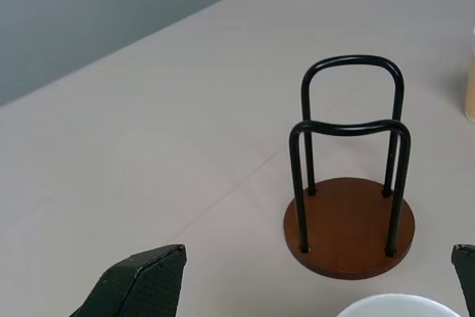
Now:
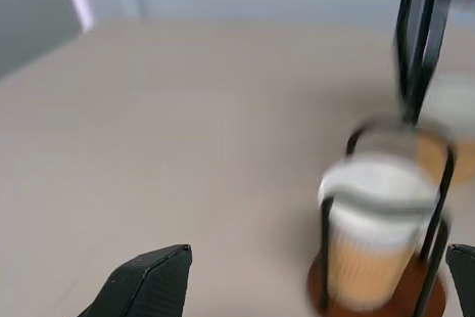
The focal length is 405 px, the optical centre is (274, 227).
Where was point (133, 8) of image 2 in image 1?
out of view
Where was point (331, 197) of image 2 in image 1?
moved
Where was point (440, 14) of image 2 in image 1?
out of view
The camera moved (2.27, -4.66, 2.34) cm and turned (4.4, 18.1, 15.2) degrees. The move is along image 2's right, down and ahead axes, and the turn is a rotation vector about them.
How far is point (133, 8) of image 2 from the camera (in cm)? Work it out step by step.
Match in image 1: out of view, so can't triangulate
Depth by eye ≈ 89.1 cm
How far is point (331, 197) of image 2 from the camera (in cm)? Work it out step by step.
Match in image 1: it moved, so can't triangulate
Depth by eye ≈ 22.7 cm
